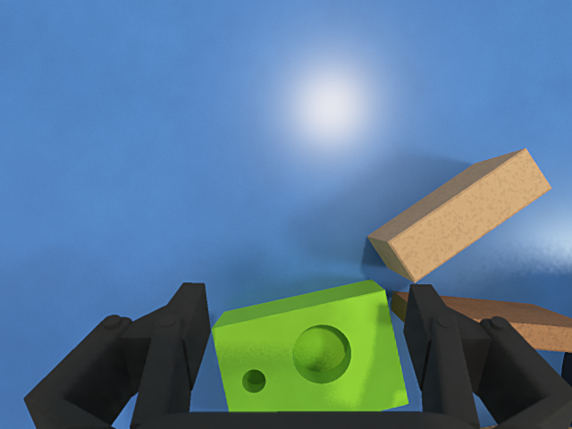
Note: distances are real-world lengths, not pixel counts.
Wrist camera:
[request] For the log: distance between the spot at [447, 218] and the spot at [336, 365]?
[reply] 83 mm
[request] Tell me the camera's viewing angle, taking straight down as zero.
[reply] 1 degree
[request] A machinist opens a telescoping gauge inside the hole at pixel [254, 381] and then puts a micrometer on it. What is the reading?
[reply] 10 mm
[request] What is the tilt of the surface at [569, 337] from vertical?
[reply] 90 degrees
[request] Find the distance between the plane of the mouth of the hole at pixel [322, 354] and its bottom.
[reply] 14 mm
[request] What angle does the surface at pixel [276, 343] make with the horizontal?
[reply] 0 degrees
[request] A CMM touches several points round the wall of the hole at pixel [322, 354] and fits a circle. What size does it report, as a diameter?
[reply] 25 mm
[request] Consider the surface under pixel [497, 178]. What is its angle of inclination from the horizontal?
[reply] 0 degrees
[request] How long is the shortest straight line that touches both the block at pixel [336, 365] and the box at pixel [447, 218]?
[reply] 10 mm
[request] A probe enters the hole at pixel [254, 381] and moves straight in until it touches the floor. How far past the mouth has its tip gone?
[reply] 9 mm
